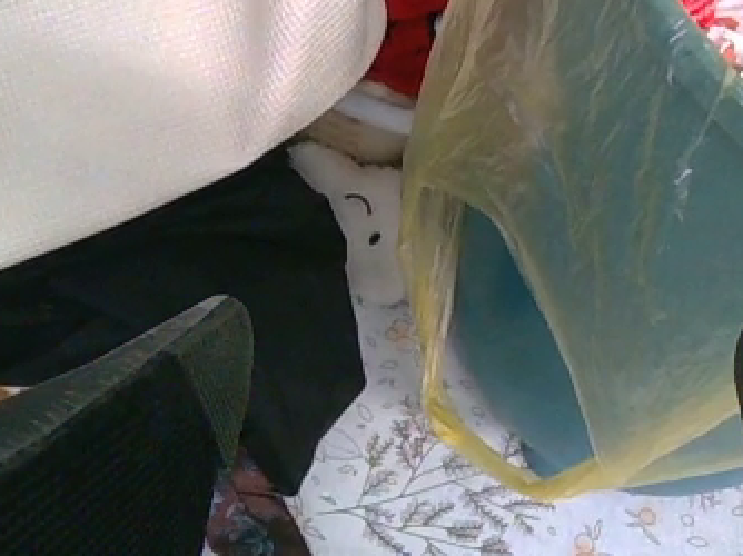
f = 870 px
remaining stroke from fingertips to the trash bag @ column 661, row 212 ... 6.0 centimetres
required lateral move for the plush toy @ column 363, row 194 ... left
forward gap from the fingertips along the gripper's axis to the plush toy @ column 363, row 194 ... 19.8 centimetres
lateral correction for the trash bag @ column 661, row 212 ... right
